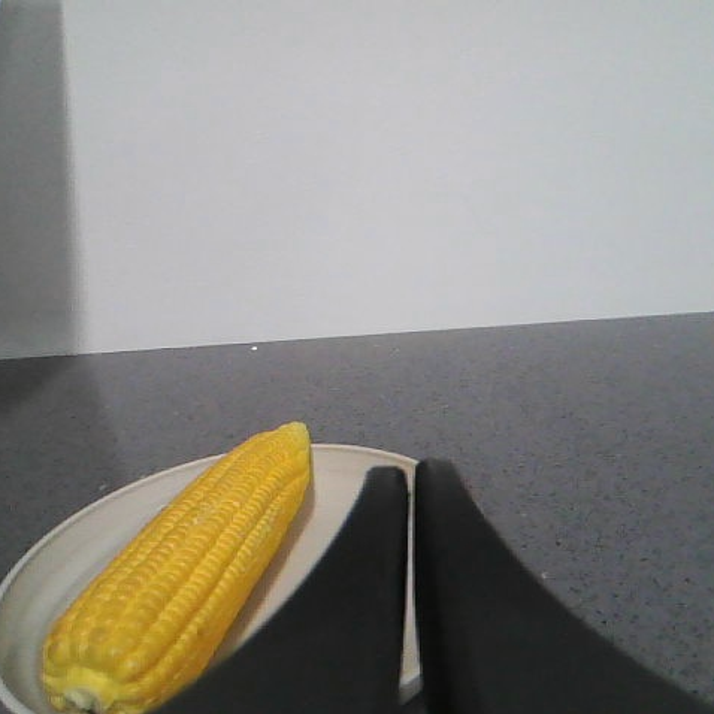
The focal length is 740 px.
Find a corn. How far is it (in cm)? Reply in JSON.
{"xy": [144, 631], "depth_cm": 23.9}
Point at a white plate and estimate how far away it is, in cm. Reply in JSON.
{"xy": [47, 578], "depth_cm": 31.0}
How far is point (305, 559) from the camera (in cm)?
33.7
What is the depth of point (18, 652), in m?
0.27
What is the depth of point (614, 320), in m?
0.67
